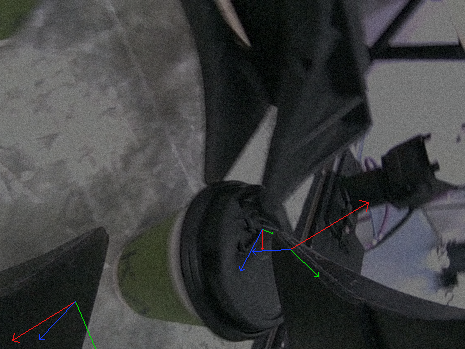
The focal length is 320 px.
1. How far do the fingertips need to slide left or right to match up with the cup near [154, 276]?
2.1 cm to the left.
